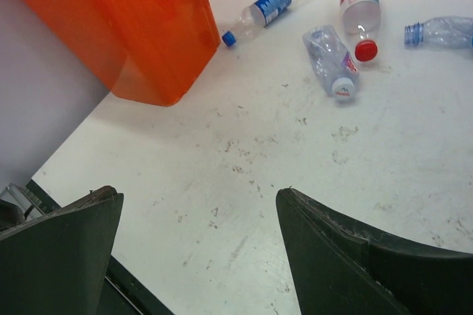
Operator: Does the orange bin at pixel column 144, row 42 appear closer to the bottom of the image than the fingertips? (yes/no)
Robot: No.
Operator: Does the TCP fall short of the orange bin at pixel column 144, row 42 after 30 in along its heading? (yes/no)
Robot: No.
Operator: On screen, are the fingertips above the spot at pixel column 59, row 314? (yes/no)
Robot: Yes.
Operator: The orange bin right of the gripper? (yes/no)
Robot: No.
